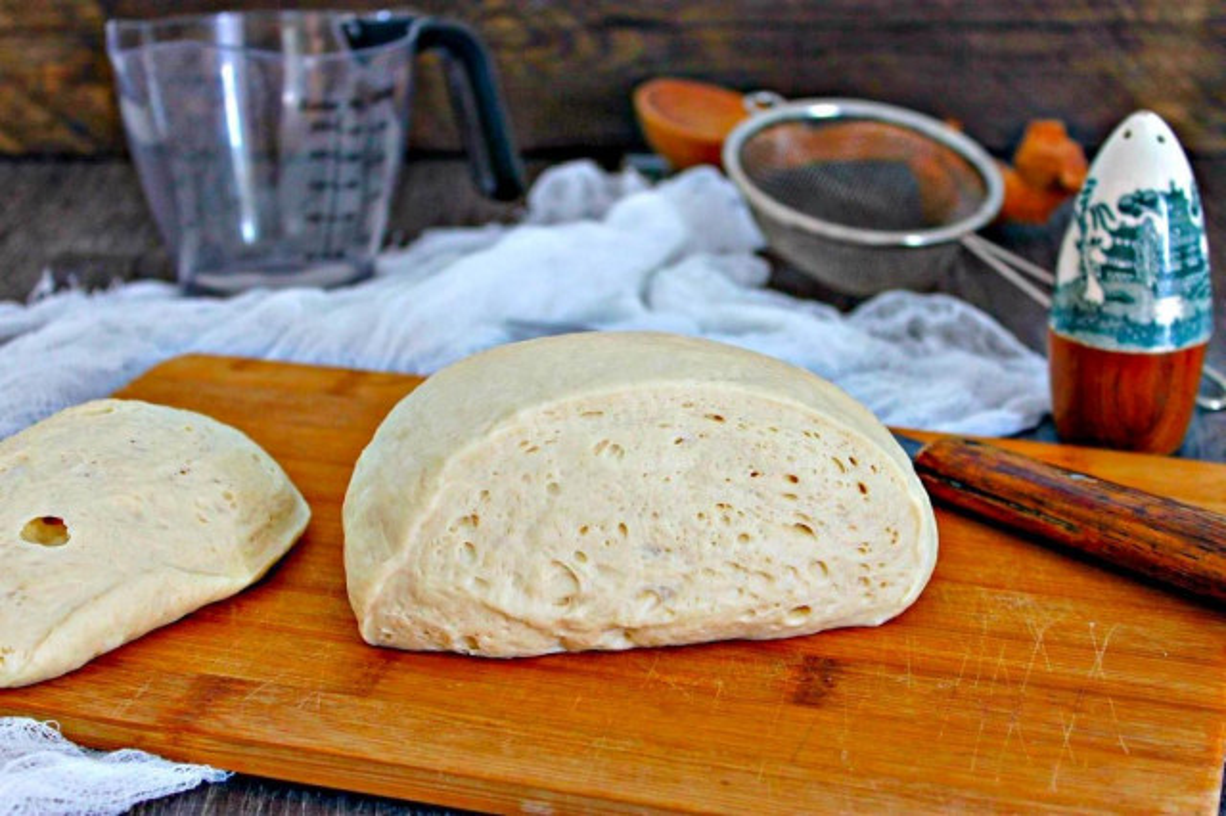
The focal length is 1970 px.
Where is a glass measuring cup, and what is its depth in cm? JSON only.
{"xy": [288, 135], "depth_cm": 75.5}
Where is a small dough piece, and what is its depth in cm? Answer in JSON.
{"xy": [627, 500], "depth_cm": 56.5}
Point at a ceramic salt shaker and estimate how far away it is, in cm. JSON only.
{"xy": [1133, 295], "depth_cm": 64.8}
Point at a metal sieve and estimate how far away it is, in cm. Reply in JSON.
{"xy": [862, 192], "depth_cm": 85.7}
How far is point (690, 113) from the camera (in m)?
0.889
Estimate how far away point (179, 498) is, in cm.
58.0
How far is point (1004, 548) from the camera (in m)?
0.603
